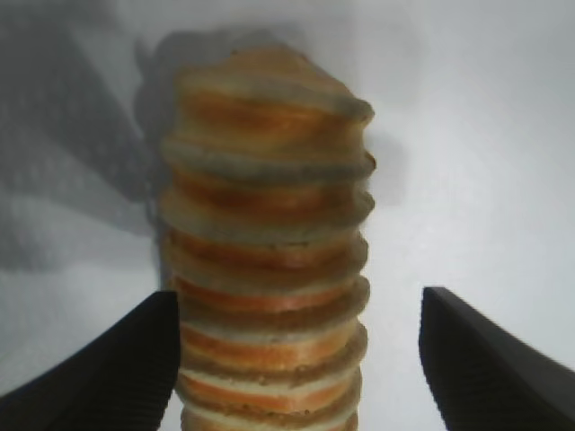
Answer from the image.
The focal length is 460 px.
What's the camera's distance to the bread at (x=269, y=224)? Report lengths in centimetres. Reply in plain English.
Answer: The camera sees the bread at (x=269, y=224) at a depth of 10 centimetres.
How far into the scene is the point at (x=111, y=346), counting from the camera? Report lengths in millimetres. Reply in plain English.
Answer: From where the picture was taken, the point at (x=111, y=346) is about 89 millimetres away.
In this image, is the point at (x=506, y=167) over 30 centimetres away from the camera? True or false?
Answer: False.
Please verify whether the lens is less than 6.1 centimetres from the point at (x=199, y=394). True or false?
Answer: False.
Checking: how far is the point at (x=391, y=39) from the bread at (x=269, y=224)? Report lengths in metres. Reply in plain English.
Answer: The actual distance between the point at (x=391, y=39) and the bread at (x=269, y=224) is close to 0.06 metres.
